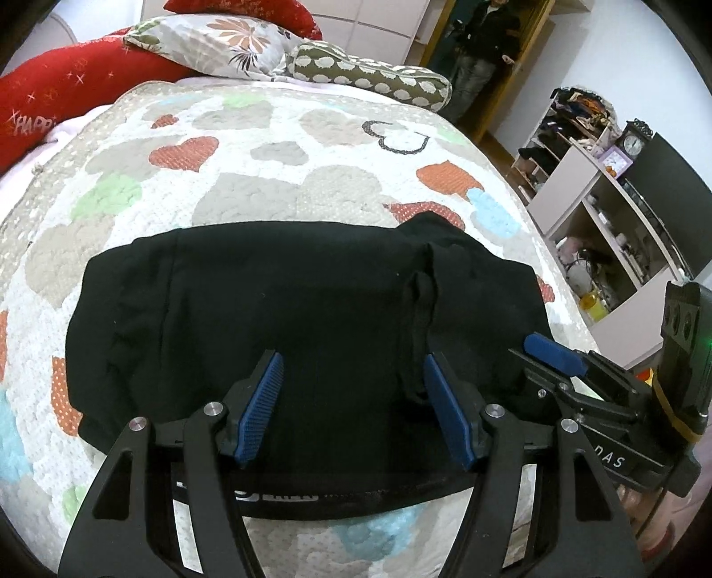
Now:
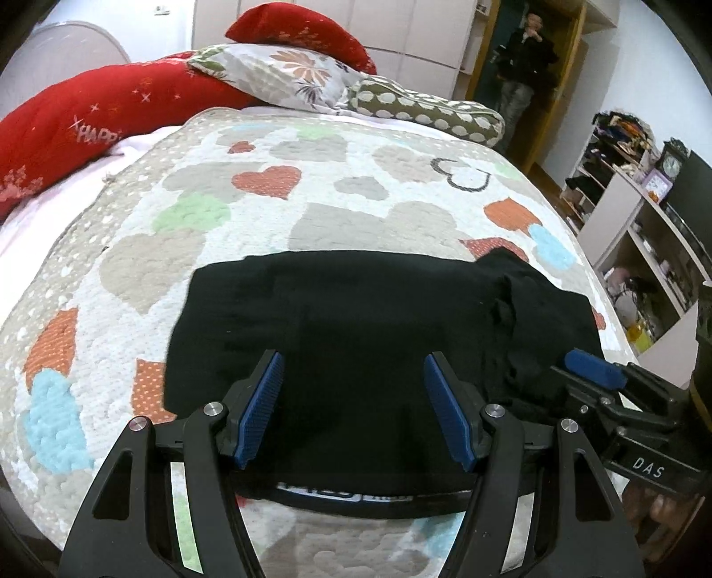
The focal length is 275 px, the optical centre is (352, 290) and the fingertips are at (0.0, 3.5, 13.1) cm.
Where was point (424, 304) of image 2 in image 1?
[323, 279]
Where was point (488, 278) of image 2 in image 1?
[409, 247]
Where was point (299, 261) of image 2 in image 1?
[188, 238]
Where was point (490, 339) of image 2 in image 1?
[407, 317]
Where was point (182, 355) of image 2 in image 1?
[77, 351]
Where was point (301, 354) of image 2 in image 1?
[183, 343]
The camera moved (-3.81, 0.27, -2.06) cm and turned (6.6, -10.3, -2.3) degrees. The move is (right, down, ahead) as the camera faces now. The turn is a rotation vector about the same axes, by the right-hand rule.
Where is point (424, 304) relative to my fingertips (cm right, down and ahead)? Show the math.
Match in image 1: (323, 279)
Lens distortion: small
Without the rotation = (323, 279) rotated by (-6.6, 10.3, 2.3) degrees = (372, 311)
Parallax in x = 372 − 424 = -52 px
Pixels from centre = 372 − 352 = 20 px
Depth = (focal length × move right − pixels from centre × move ahead) ÷ parallax = (275 × (-3.81) − 20 × (-2.06)) ÷ (-52) = (-1047.75 − (-41.2)) ÷ (-52) = -1006.55 ÷ (-52) = 19.4 cm
Right of the camera = (x − centre x) × depth ÷ focal length = (424 − 352) × 19.4 ÷ 275 = 5.1 cm
Down from the camera = (y − centre y) × depth ÷ focal length = (304 − 290) × 19.4 ÷ 275 = 1.0 cm
From the fingertips = (right, down, depth) − fingertips = (5.1, 1.0, 19.4) − (0.0, 3.5, 13.1) = (5.1, -2.5, 6.3) cm
Between the fingers? no
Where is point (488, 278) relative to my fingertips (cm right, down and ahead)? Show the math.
Match in image 1: (409, 247)
Lens distortion: too large to triangulate
Estimated depth ≈ 21.3 cm
Right of the camera ≈ 11.6 cm
Down from the camera ≈ -1.1 cm
From the fingertips = (right, down, depth) − fingertips = (11.6, -1.1, 21.3) − (0.0, 3.5, 13.1) = (11.6, -4.6, 8.2) cm
Between the fingers? no
